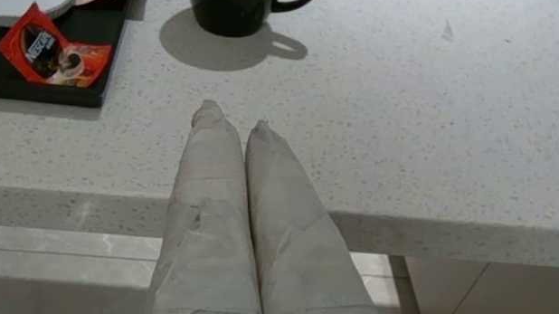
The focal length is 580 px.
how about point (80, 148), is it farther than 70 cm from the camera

No

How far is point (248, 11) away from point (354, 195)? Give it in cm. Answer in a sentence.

A string stretched from point (248, 11) to point (354, 195) would measure 18.2 cm.

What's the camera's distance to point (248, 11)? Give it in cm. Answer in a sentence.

Point (248, 11) is at a depth of 47.4 cm.

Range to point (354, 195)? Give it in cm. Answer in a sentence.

The distance between the lens and point (354, 195) is 38.5 cm.

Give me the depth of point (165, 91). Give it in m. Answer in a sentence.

Along the camera's viewing axis, point (165, 91) is 0.422 m out.

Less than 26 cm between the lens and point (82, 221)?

No

